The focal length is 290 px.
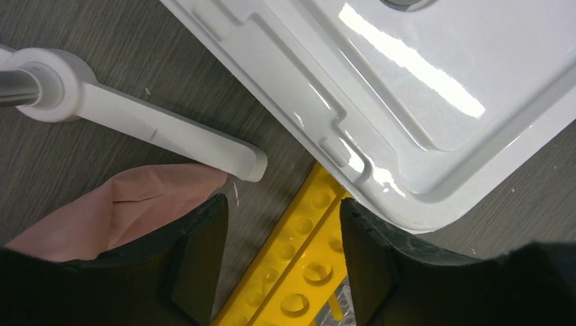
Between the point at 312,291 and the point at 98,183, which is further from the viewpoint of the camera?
the point at 98,183

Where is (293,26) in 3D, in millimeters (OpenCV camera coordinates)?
(2, -53, 111)

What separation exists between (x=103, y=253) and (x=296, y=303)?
0.567ft

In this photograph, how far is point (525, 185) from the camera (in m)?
0.31

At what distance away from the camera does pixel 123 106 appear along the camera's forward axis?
240 millimetres

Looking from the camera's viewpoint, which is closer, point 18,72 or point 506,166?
point 506,166

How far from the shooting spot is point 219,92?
262mm

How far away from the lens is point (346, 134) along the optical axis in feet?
0.40

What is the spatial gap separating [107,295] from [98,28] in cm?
26.4

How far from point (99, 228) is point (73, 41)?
0.546 ft

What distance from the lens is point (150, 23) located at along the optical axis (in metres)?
0.24

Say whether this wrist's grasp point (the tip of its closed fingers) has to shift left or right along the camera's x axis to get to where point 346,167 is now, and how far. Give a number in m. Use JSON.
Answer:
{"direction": "right", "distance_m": 0.028}

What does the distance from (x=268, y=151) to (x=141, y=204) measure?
11.8 centimetres

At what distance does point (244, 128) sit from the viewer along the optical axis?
0.895ft

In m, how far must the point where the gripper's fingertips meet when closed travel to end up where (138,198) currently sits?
0.12

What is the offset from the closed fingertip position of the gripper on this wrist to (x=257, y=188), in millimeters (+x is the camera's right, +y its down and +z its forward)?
(-27, 5, 139)

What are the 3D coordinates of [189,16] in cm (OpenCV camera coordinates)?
(-3.7, -5.7, 11.2)

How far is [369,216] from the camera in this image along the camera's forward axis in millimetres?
110

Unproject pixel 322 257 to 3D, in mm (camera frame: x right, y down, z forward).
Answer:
(25, 66, 210)

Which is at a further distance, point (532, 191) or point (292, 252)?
point (532, 191)

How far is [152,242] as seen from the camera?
85 millimetres

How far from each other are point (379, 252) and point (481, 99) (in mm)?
96

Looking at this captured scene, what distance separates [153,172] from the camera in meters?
0.22

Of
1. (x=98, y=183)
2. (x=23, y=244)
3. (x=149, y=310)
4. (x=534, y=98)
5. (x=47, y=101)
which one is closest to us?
(x=149, y=310)

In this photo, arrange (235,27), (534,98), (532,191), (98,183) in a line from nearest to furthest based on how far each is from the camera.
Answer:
(235,27)
(534,98)
(98,183)
(532,191)

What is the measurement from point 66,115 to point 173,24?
0.371ft

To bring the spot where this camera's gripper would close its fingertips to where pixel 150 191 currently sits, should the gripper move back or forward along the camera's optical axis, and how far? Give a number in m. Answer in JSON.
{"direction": "forward", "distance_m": 0.068}
